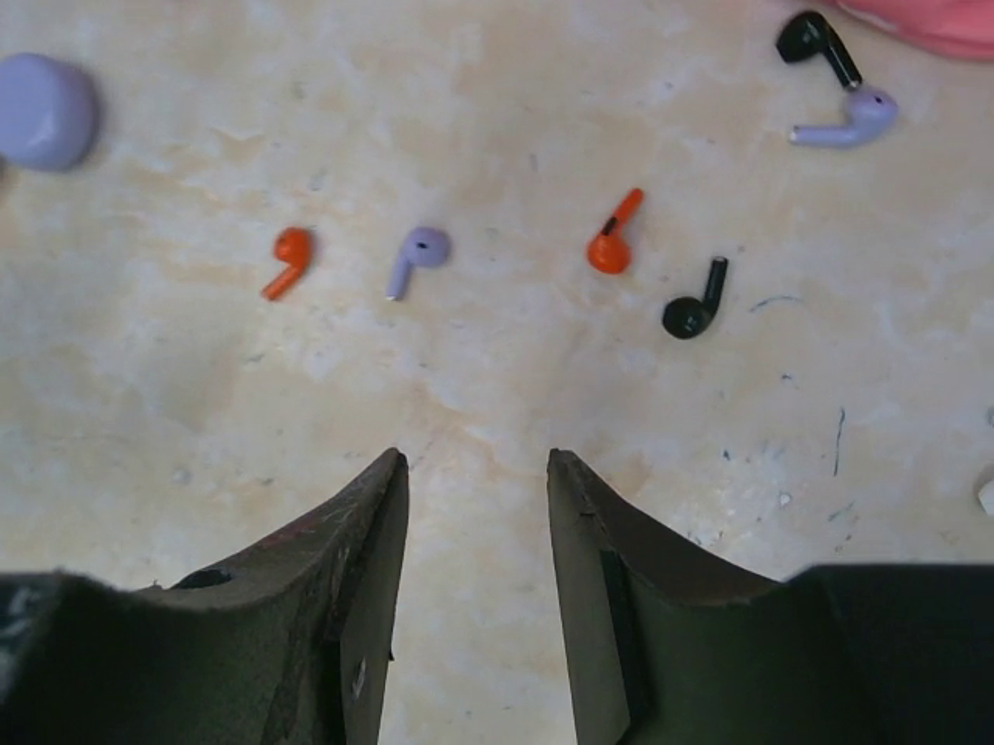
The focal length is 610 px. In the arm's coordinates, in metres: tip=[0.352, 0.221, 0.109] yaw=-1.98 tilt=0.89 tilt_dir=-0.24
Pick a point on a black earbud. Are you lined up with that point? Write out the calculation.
Black earbud: at (688, 317)
Going straight down, the gripper lands at: (531, 429)
Error right in the picture ~ 0.059 m
Error up in the picture ~ 0.043 m
Picture right, in the arm's axes = (cos(yaw), sin(yaw)) = (cos(-1.98), sin(-1.98)) = (-0.398, -0.917)
Picture up, in the arm's axes = (-sin(yaw), cos(yaw)) = (0.917, -0.398)
Move = error right * picture right + error up * picture up = 0.059 * (-0.398, -0.917) + 0.043 * (0.917, -0.398) = (0.016, -0.071) m
Target = tip + move = (0.352, 0.221) + (0.016, -0.071) = (0.368, 0.150) m
Distance to move = sqrt(0.016**2 + (-0.071)**2) = 0.073 m
Lined up (within 0.02 m)? 0.073 >= 0.02, so no
